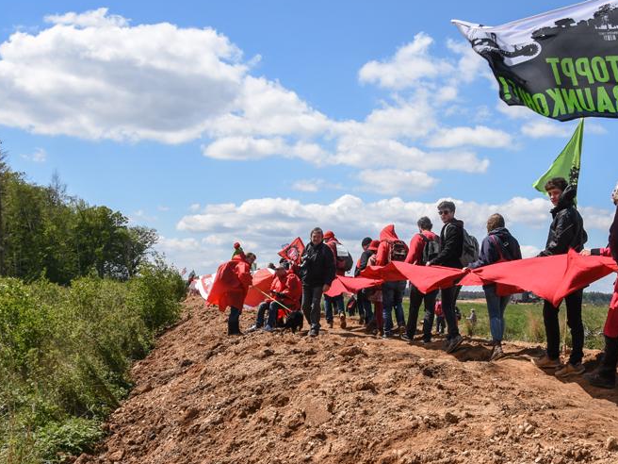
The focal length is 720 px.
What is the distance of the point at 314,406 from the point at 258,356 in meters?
3.02

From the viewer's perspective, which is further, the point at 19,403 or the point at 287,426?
the point at 19,403

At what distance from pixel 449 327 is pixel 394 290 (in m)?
2.24

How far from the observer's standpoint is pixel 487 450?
4.45 metres

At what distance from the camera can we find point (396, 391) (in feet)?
20.0

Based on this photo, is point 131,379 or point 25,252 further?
point 25,252

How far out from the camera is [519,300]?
9.63 meters

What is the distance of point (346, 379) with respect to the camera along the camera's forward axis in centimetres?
674

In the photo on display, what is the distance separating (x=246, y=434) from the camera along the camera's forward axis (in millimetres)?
6493

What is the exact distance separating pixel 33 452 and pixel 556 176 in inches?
269

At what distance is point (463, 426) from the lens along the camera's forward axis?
194 inches

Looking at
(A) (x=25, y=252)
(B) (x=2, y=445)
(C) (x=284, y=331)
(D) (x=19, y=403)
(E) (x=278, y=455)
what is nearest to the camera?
(E) (x=278, y=455)

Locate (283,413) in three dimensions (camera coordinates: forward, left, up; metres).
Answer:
(6.51, 0.23, -1.62)

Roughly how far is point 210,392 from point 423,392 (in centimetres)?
338

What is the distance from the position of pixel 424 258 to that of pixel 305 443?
213 inches

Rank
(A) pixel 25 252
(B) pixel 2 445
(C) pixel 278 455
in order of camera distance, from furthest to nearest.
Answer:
(A) pixel 25 252, (B) pixel 2 445, (C) pixel 278 455

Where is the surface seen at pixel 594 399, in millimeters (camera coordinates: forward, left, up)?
(6413, -2555, -1494)

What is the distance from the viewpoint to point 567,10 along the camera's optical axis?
6449 millimetres

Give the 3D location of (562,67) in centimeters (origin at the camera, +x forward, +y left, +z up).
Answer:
(641, -228, 148)

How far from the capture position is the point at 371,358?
7.71 metres

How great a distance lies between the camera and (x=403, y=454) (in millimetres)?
4778

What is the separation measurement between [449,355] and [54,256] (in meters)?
74.4

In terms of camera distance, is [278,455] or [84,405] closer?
[278,455]
